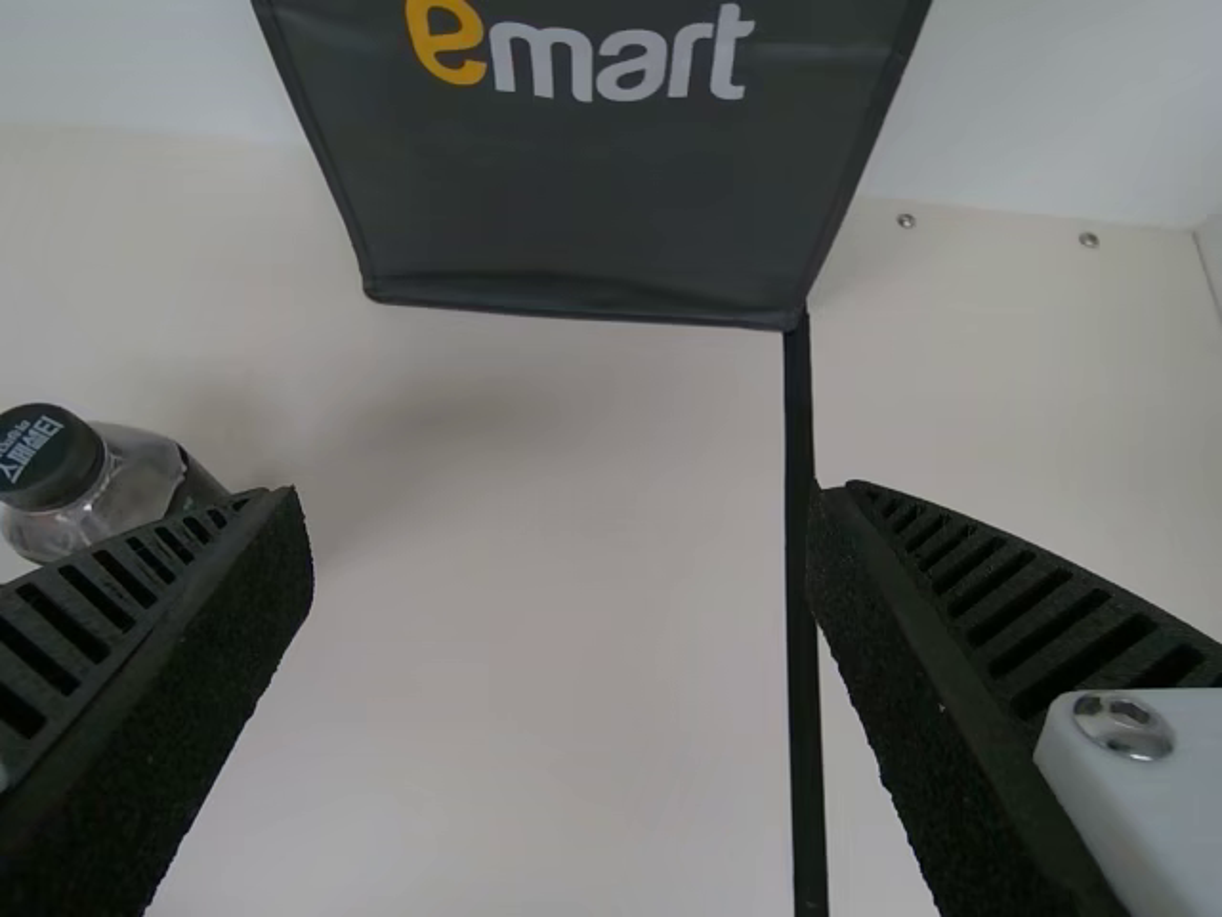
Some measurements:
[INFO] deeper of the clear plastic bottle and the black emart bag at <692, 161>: The black emart bag
